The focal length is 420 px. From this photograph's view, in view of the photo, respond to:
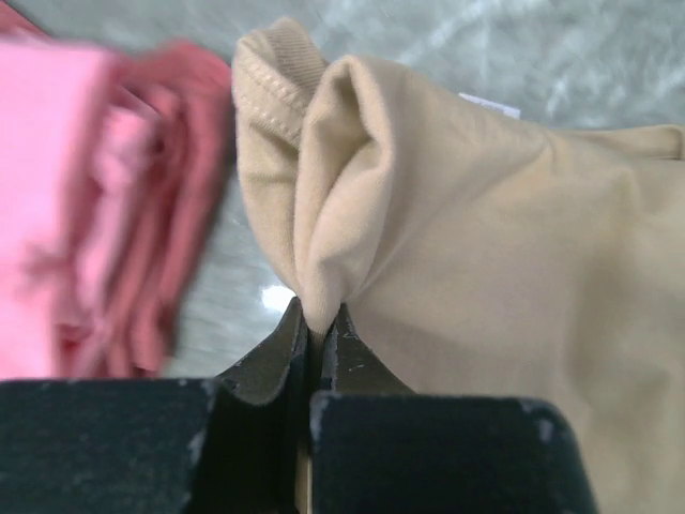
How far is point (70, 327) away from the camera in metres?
0.23

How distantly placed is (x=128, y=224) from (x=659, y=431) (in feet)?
0.87

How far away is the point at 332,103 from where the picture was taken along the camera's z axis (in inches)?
4.36

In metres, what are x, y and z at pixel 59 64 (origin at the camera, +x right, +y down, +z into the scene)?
(-0.135, -0.094, 0.199)

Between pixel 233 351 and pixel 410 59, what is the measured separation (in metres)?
0.19

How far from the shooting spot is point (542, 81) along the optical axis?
200 mm

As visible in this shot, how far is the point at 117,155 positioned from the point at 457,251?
6.61 inches

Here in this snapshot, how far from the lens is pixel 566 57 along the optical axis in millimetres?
197

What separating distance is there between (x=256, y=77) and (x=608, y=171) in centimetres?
14.7

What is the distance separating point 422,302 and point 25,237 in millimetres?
190

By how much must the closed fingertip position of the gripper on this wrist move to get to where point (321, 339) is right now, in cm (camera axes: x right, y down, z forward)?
(0.1, 0.3, -4.3)

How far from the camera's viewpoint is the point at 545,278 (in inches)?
6.83

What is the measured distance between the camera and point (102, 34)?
0.869 ft

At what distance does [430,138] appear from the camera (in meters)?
0.14

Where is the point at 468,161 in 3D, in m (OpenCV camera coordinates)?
(0.045, -0.035, 0.147)

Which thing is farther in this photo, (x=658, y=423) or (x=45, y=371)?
(x=45, y=371)

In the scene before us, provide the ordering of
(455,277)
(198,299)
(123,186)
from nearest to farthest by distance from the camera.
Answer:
(455,277) → (123,186) → (198,299)

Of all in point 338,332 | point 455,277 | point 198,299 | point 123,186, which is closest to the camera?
point 338,332

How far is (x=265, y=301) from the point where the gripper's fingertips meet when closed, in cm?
10.6

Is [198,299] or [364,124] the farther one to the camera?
[198,299]

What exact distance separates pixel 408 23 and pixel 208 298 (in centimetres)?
19.2

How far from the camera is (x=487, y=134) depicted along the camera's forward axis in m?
0.15

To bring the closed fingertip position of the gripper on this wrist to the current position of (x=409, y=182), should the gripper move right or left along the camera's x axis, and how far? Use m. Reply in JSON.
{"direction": "right", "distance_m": 0.028}

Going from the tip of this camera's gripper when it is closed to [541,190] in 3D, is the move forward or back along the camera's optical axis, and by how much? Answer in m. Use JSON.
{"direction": "forward", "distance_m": 0.019}

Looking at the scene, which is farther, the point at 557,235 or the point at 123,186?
the point at 123,186

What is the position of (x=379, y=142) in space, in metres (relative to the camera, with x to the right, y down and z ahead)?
(0.010, -0.032, 0.114)

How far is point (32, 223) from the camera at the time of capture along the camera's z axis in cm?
19.9
